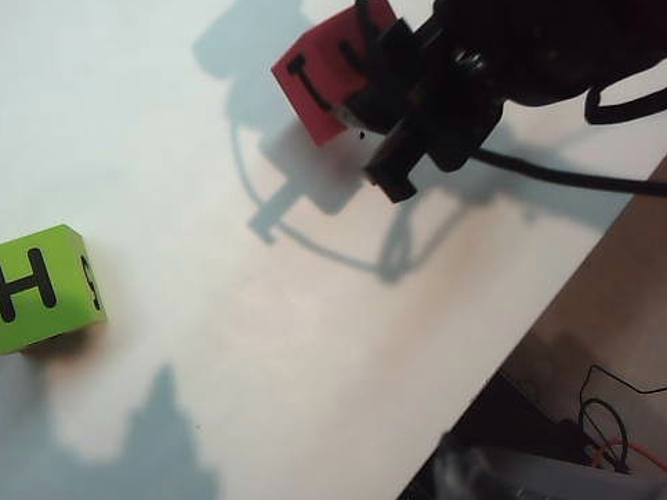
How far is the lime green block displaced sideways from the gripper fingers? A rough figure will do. Left by 10 cm
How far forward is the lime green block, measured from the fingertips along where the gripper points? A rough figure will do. 18 cm
